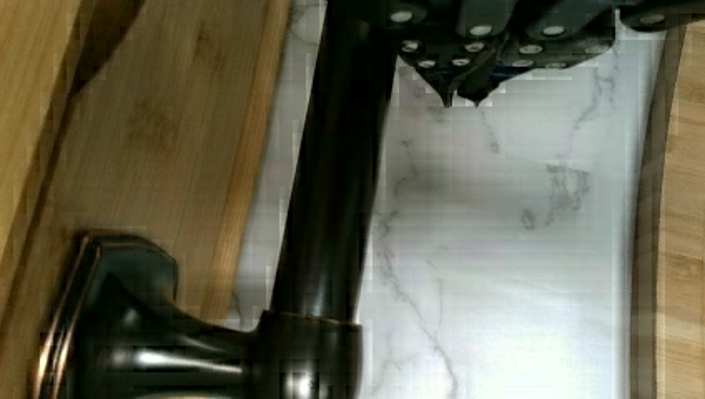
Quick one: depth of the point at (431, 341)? 17.5 centimeters.
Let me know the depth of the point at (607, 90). I'd say 19.1 centimeters.
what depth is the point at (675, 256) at Around 17.1 centimeters.
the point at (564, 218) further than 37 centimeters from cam no
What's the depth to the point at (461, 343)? The depth is 17.4 centimeters.
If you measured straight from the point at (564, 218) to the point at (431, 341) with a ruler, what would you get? It comes to 6.4 centimeters.
